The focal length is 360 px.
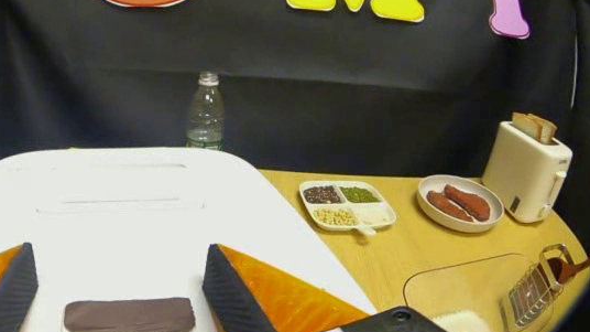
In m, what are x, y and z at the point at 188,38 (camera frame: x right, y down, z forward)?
(-0.196, -0.284, 0.625)

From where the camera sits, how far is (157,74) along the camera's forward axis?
64.1 centimetres

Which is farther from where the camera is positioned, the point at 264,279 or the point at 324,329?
the point at 264,279

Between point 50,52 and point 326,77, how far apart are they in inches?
23.42

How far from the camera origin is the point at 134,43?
1.979 ft

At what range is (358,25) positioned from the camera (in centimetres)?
70.0

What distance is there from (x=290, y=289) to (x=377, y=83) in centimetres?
69.8

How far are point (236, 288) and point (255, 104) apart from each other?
619 mm

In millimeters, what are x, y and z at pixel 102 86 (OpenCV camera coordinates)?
(-387, -184, 624)

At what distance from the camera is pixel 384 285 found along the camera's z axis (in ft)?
1.339

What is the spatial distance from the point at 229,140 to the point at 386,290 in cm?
48.2

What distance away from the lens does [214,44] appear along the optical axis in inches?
25.30

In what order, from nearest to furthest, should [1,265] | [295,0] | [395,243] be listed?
[1,265], [395,243], [295,0]

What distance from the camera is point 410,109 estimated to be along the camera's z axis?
0.789 meters

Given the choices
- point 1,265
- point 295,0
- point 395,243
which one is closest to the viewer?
point 1,265

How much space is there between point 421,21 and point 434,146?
1.055 feet

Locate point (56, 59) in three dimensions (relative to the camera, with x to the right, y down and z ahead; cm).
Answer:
(-48.0, -25.1, 57.1)

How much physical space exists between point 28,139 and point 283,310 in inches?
32.17

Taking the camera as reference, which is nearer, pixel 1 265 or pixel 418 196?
pixel 1 265

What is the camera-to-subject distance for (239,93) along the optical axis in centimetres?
69.4

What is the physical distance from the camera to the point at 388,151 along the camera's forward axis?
822 millimetres

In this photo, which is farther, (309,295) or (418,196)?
(418,196)

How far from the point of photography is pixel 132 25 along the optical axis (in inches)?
23.11
